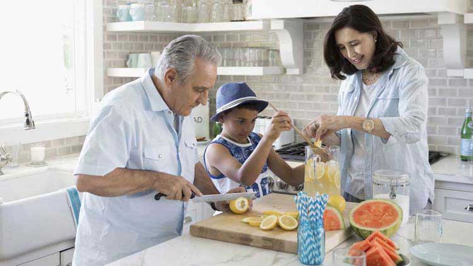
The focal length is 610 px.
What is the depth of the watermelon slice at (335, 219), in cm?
222.7
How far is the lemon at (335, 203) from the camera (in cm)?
239.8
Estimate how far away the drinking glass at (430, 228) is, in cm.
207.2
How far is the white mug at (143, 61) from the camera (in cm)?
469.9
